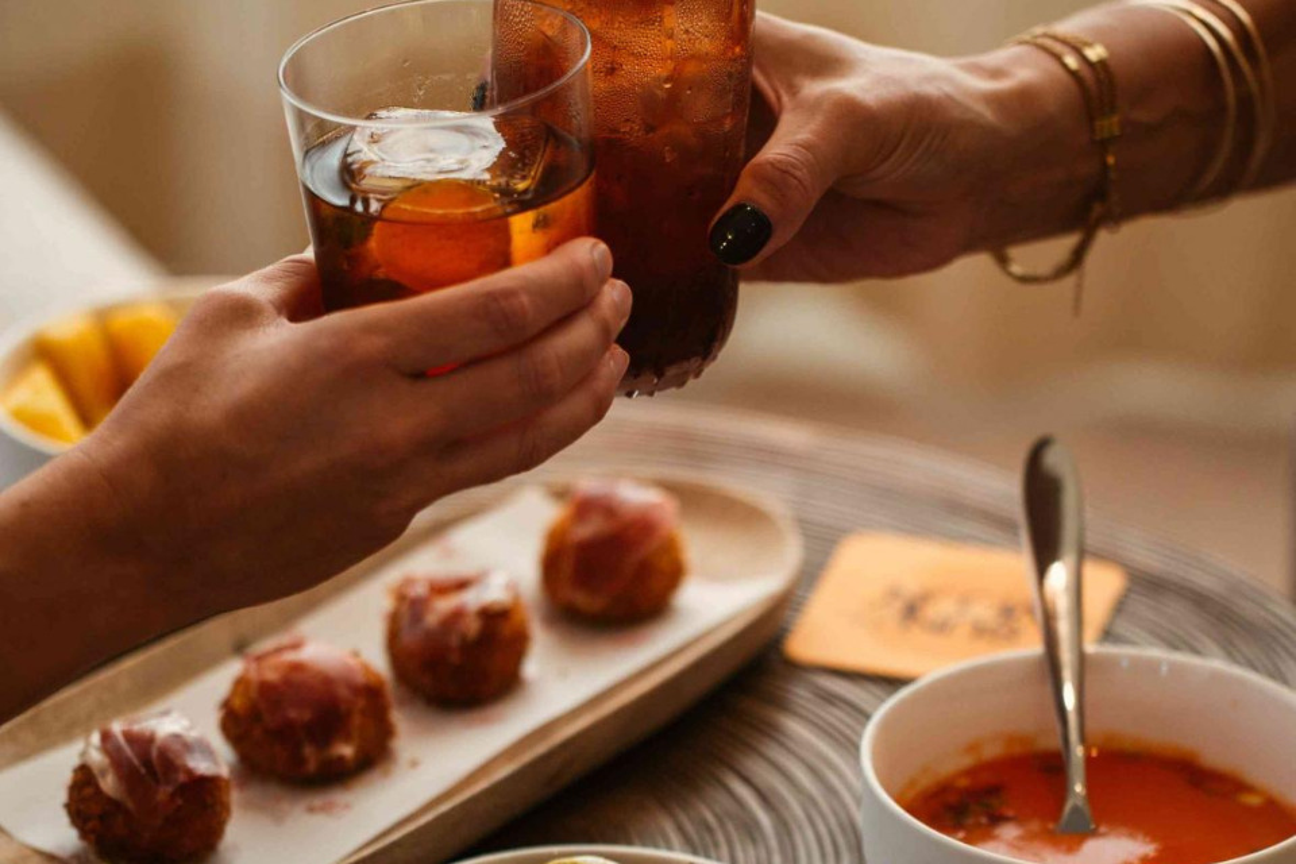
Q: Width of the cured ham slice at (150, 762) please. Say it as you would aloud.
A: Four centimetres
Q: Where along the depth axis is the cured ham slice at (150, 762), counting from the camera? Say it as you would aloud.
A: Sixty-seven centimetres
Q: So how far away from us is the ice cube at (443, 151) in this picture? Say it as you would aloud.
A: Fifty-six centimetres
Q: Along the viewing direction, how far away is the orange slice in drink at (442, 235)? Say it as you would aloud.
A: Fifty-seven centimetres
